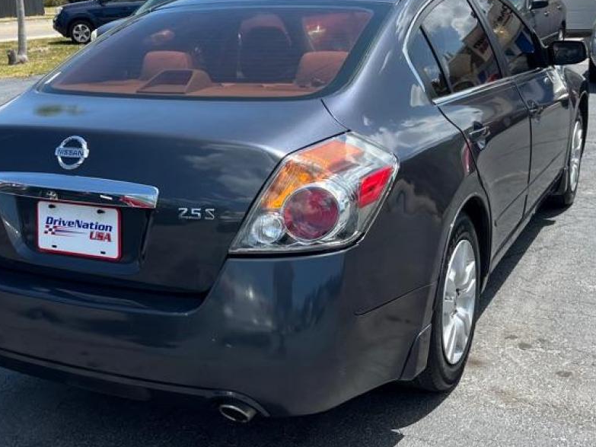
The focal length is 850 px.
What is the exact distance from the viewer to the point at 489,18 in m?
4.31

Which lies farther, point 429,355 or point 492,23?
point 492,23

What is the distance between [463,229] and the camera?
333 cm

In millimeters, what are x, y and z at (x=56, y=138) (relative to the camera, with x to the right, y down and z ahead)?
(-798, -282, 2788)

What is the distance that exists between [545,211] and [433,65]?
2862 millimetres

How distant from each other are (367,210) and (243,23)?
1.29m

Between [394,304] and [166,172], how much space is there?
2.80 feet

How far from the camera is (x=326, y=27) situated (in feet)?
11.1

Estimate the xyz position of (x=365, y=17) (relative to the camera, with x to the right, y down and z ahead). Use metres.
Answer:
(0.27, -0.81, 3.39)

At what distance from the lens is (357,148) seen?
107 inches

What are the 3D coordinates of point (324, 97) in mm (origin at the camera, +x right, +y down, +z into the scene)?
(89, -427, 2888)

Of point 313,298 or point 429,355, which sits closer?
point 313,298

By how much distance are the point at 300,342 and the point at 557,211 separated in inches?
157

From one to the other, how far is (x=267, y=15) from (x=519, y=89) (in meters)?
1.44

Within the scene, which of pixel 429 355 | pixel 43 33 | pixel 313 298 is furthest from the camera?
pixel 43 33

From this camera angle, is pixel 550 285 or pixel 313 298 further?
pixel 550 285

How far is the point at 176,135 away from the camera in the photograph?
2.67m

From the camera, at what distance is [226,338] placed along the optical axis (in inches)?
98.4

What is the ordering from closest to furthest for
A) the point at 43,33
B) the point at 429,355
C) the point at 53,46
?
the point at 429,355
the point at 53,46
the point at 43,33

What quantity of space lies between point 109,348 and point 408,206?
1064 mm

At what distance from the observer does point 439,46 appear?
142 inches

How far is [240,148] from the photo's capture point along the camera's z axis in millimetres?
2586

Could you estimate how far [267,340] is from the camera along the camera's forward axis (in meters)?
2.48
